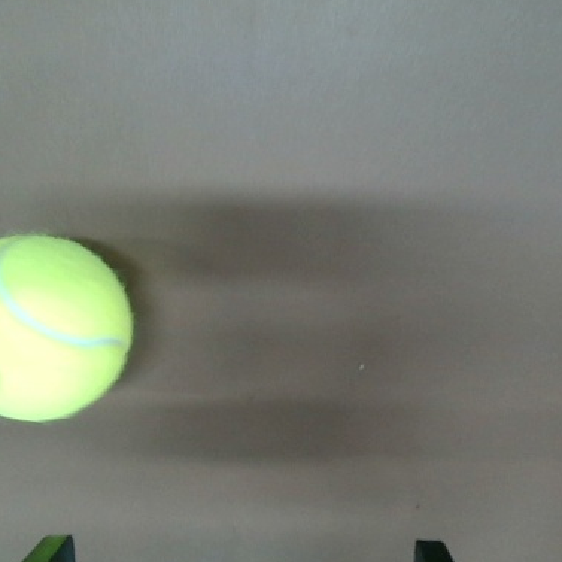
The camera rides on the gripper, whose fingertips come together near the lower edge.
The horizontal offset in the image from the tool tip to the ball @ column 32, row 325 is 7 cm left.
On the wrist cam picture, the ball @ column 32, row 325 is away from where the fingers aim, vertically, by 6 cm up.
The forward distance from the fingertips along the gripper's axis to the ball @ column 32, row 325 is 2 cm.
